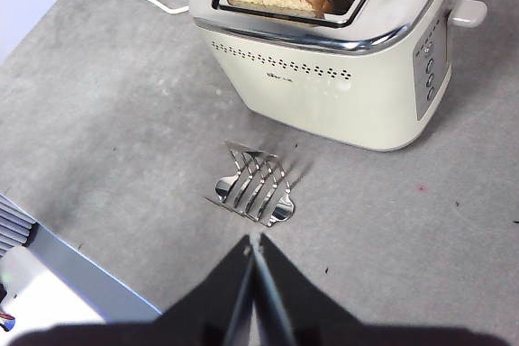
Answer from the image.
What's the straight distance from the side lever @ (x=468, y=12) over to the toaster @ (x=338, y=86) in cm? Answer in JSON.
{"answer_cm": 12.7}
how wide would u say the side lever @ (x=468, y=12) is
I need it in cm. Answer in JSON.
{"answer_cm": 2.8}
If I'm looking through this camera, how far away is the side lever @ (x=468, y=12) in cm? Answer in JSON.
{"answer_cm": 35.6}
